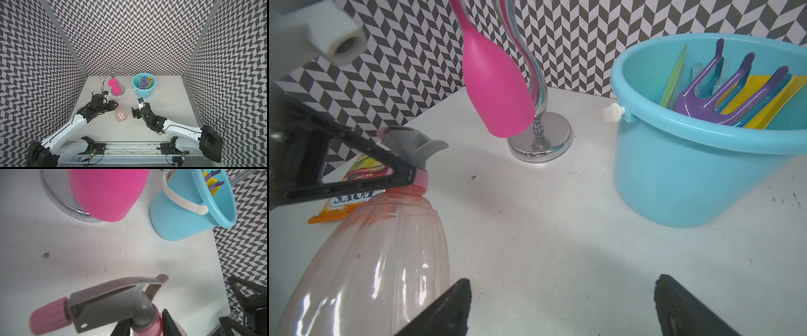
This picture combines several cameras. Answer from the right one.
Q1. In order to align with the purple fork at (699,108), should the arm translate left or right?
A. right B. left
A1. A

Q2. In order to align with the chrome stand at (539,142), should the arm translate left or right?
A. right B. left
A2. B

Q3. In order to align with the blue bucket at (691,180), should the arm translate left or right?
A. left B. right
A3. B

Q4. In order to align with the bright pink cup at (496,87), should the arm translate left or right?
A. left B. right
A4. A

